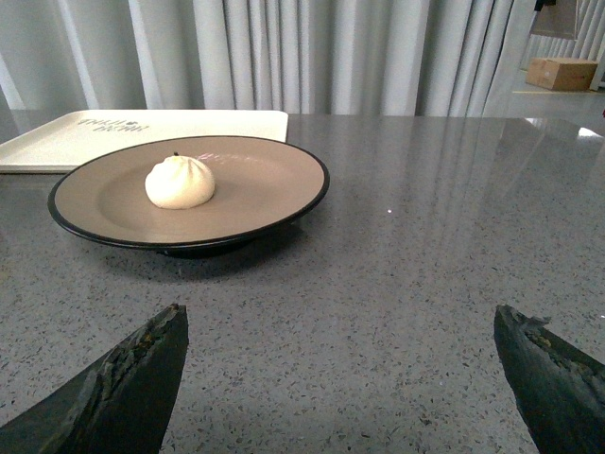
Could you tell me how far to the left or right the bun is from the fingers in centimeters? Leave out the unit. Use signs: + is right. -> -11.0
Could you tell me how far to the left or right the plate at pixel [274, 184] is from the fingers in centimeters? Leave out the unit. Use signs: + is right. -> -3.6
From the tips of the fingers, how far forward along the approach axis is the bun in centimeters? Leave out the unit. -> 21.2
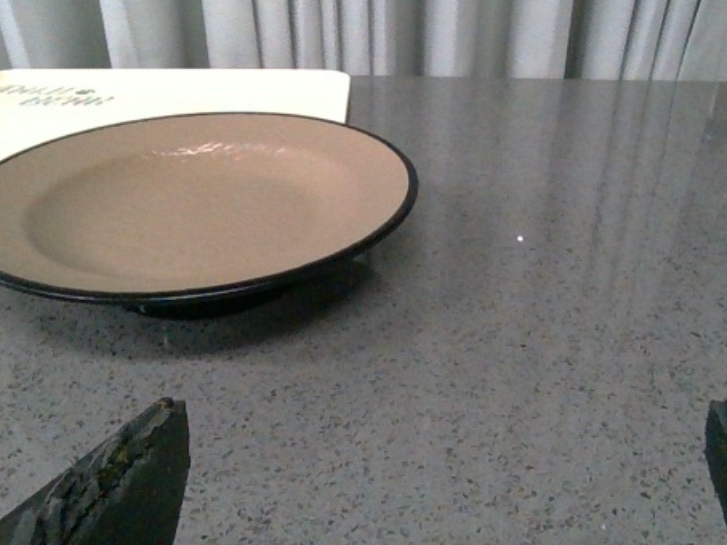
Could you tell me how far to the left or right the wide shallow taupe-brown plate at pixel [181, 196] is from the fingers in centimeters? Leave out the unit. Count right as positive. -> -12.6
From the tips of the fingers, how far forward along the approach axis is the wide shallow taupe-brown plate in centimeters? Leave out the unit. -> 26.9
